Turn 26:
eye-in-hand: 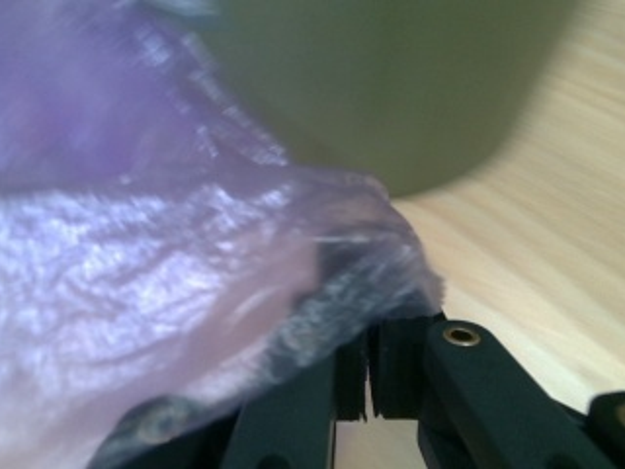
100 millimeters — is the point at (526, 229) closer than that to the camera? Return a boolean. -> false
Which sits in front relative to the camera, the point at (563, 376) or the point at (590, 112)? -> point at (563, 376)
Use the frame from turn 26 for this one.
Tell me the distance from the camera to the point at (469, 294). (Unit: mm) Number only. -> 137
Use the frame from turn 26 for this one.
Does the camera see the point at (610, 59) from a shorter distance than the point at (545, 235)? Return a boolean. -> false
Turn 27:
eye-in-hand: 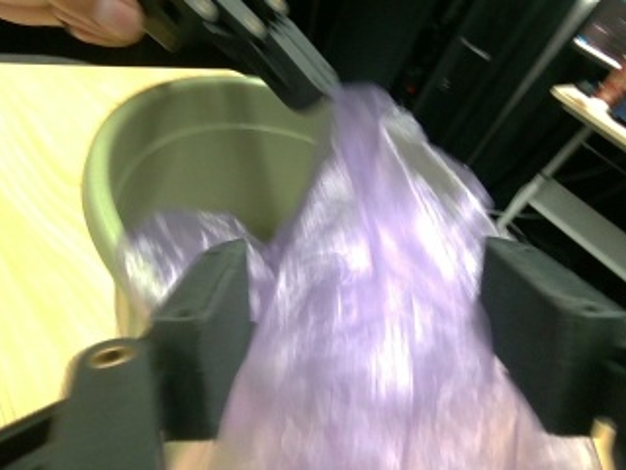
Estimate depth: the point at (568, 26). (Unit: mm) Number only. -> 1635
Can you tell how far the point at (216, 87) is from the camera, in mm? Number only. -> 243
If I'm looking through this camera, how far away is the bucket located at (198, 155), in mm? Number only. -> 256
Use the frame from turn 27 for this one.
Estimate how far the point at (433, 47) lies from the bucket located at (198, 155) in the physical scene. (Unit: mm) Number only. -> 1609
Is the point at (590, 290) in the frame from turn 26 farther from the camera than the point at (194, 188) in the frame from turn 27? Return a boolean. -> false
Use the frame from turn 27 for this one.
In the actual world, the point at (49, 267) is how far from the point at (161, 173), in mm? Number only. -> 171
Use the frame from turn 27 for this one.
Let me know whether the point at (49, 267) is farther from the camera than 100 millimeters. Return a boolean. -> true
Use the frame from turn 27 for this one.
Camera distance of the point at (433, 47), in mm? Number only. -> 1617
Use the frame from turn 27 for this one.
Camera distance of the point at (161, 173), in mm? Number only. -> 240
